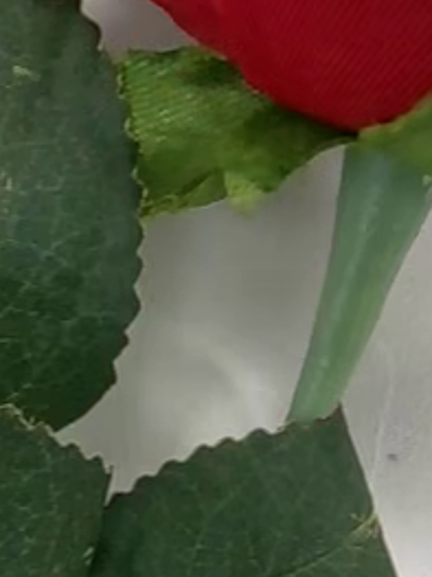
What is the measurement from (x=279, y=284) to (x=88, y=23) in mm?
43

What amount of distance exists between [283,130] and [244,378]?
4.8cm

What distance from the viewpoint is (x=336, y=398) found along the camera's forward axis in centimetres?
8.4

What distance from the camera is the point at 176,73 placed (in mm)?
73

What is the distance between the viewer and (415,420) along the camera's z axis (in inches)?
4.24

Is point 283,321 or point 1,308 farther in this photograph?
point 283,321

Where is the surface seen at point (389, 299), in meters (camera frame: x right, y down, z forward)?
(0.021, 0.002, 0.107)

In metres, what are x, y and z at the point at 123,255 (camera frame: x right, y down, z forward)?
(-0.008, -0.003, 0.074)

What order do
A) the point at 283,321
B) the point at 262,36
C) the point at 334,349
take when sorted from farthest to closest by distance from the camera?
the point at 283,321 → the point at 334,349 → the point at 262,36

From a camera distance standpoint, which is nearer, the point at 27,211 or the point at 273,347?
the point at 27,211

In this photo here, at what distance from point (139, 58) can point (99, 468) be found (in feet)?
0.113

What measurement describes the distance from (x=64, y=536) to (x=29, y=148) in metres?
0.033

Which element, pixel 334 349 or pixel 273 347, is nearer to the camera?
pixel 334 349

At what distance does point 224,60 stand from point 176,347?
0.044m

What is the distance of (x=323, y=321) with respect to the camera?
3.22 inches

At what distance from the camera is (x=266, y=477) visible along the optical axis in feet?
0.269

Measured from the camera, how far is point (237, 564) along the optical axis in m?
0.083

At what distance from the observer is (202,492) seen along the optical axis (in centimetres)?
8.1

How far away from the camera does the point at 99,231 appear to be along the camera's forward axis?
0.237 ft

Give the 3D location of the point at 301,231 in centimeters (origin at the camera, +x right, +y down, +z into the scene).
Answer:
(1.0, -0.6, 10.6)

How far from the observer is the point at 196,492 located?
0.081m

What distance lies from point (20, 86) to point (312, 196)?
0.146ft

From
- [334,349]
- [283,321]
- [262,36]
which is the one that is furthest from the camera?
[283,321]
